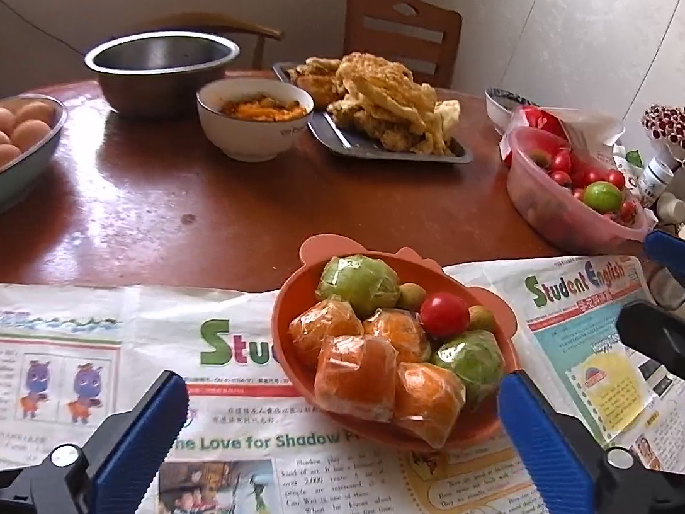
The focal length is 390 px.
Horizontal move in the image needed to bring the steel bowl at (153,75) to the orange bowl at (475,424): right.
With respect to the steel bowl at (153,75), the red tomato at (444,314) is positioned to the right in the frame.
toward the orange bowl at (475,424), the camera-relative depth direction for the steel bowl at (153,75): closer
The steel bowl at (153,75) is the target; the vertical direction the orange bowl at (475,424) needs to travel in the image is up.
